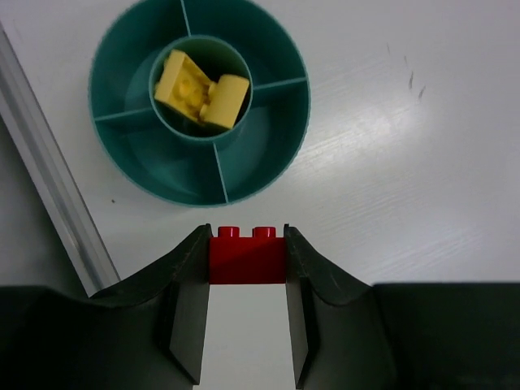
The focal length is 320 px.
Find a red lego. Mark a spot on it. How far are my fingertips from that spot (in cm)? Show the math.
Where the fingertips would meet: at (248, 235), depth ≈ 14.9 cm
Red lego: at (240, 260), depth ≈ 12.9 cm
Ahead = object depth − fingertip depth = 12.9 − 14.9 = -2.0 cm
Right of the fingertips ≈ -0.2 cm
Down from the fingertips ≈ 0.8 cm
Distance = √(ahead² + right² + down²) = √((-2.0)² + (-0.2)² + 0.8²) = 2.2 cm
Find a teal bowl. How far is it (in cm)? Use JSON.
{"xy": [187, 166], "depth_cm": 27.8}
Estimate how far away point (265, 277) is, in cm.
12.8
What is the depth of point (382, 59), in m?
0.33
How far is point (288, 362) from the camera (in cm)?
32.7
